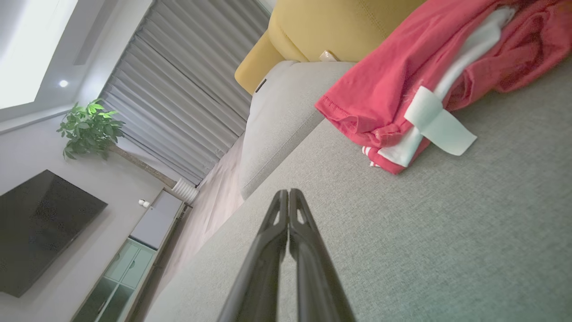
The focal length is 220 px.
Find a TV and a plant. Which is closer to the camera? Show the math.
TV: pixel (39, 228), depth ≈ 189.7 cm
Plant: pixel (89, 127), depth ≈ 270.5 cm
Compare the depths: 189.7 < 270.5
Answer: TV
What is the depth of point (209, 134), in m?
3.82
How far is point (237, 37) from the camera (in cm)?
321.2
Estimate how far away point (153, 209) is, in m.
2.64
